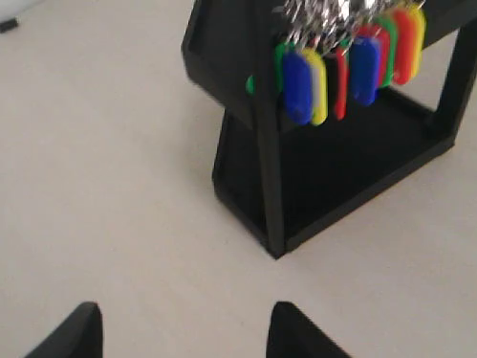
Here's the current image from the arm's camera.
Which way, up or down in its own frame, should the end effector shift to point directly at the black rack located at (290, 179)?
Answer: Down
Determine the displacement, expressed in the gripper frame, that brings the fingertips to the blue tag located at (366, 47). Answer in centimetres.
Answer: Right 10.2 centimetres, then up 6.4 centimetres, then forward 18.0 centimetres
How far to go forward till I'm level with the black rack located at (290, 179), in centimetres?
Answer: 34.8 centimetres
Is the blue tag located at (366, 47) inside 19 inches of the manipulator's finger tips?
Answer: Yep
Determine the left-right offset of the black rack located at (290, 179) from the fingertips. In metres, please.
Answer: Right 0.105 metres
